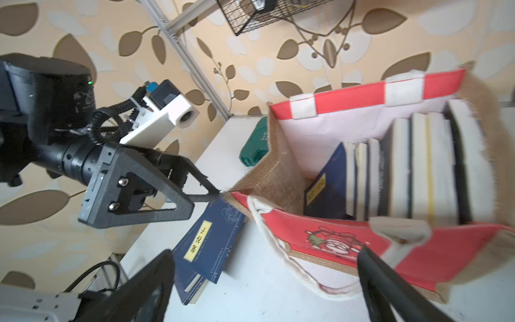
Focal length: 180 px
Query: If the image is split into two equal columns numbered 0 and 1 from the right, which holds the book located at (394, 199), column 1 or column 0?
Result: column 0
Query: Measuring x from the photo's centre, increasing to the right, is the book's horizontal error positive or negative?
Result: positive
